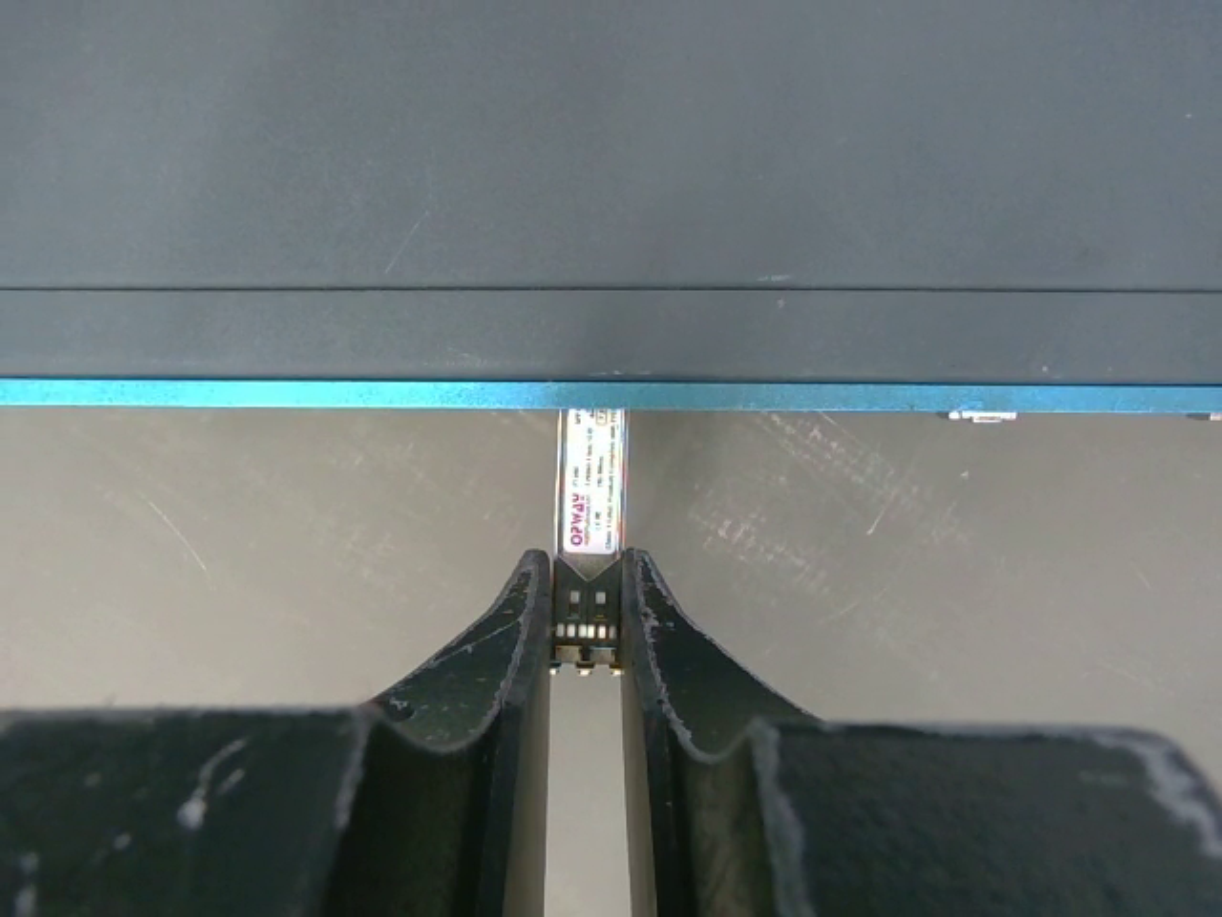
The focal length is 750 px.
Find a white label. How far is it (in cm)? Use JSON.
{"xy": [592, 491], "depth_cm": 14.0}
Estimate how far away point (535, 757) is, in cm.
8.6
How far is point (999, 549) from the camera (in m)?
0.18
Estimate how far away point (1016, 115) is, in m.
0.12
